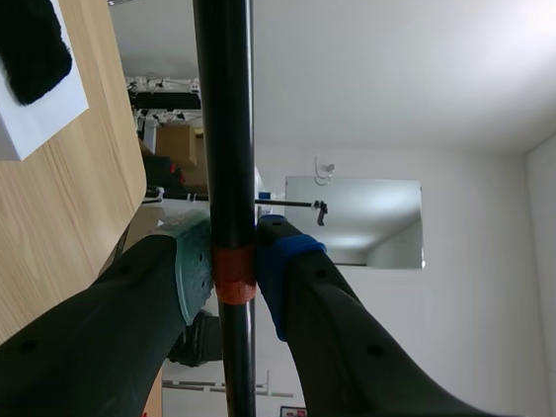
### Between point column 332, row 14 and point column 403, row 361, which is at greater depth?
Point column 332, row 14.

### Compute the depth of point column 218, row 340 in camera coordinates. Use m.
~2.2 m.

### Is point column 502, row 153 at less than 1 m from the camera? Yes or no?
No.

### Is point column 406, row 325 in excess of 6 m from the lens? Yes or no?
No.

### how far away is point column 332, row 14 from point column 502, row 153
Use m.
~1.8 m.

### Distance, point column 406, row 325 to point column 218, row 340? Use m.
~1.2 m.

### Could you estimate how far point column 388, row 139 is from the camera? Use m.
~2.7 m.

